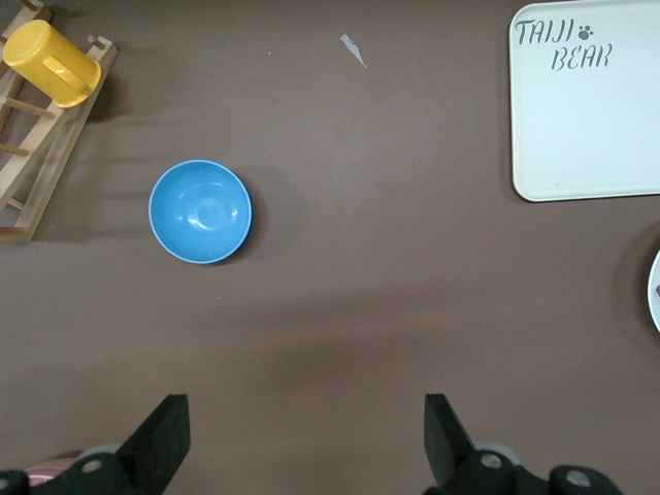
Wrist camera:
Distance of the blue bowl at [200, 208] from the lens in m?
0.553 m.

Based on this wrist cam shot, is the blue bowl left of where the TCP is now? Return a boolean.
True

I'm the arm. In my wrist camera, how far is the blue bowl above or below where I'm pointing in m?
0.088 m up.

